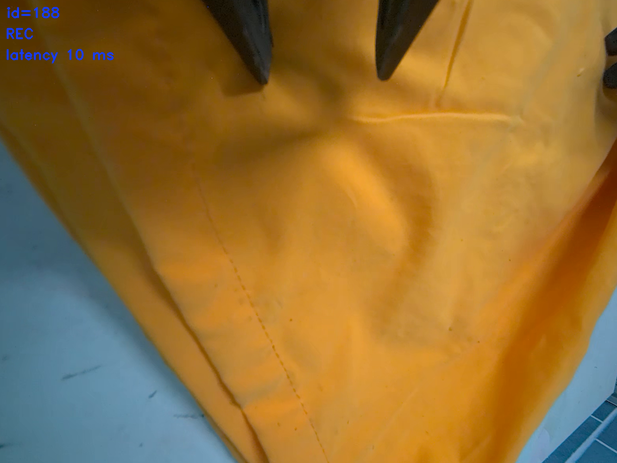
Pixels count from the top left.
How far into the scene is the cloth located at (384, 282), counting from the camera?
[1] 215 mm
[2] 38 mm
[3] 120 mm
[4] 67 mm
3
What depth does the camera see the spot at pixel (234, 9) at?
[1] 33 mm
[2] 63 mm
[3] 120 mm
2
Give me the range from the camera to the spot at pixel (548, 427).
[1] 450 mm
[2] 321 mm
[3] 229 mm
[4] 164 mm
2
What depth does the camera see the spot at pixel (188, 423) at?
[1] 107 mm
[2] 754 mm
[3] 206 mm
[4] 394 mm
1
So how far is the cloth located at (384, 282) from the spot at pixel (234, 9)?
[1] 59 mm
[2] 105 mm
2
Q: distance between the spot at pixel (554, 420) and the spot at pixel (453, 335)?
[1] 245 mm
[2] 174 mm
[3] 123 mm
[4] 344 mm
4
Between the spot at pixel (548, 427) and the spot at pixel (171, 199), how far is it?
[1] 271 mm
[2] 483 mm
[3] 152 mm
2
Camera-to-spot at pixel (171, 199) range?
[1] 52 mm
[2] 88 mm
2
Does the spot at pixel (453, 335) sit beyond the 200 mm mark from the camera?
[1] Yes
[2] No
2
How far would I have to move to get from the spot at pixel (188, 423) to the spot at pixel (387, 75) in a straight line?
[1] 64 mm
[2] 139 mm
2
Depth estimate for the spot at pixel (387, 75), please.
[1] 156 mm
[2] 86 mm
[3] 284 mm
2
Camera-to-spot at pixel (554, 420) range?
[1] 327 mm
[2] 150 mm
1
